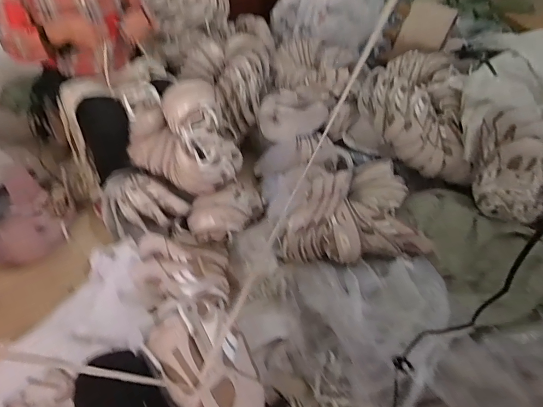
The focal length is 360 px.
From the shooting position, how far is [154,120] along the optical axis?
106.4 centimetres

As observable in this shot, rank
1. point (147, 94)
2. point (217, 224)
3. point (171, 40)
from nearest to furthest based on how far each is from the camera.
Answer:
point (217, 224) → point (147, 94) → point (171, 40)

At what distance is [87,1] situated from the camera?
1.070m

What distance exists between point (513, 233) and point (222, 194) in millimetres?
818

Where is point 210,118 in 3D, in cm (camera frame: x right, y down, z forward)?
(-17.3, -24.1, 102.6)

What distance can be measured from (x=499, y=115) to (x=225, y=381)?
1.071 metres

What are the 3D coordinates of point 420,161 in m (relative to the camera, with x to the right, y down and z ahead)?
(0.526, -0.149, 1.275)

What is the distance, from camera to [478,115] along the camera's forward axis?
112.1 centimetres

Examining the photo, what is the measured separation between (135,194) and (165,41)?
781 millimetres

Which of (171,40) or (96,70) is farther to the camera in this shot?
(171,40)

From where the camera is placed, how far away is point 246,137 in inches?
56.53

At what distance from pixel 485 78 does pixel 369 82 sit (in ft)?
1.286

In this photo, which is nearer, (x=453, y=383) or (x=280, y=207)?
(x=453, y=383)

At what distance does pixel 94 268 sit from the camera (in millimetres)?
1071

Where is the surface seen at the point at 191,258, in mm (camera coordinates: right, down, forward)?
(-204, 140, 921)

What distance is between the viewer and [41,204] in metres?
1.262

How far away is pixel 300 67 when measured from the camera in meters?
1.630

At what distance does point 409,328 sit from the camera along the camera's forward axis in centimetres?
84.1

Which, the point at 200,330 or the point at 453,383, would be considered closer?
the point at 200,330

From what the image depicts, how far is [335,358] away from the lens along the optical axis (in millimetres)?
870

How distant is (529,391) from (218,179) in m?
0.870

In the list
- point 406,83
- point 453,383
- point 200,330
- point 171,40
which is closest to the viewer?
point 200,330

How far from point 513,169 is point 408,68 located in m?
0.576
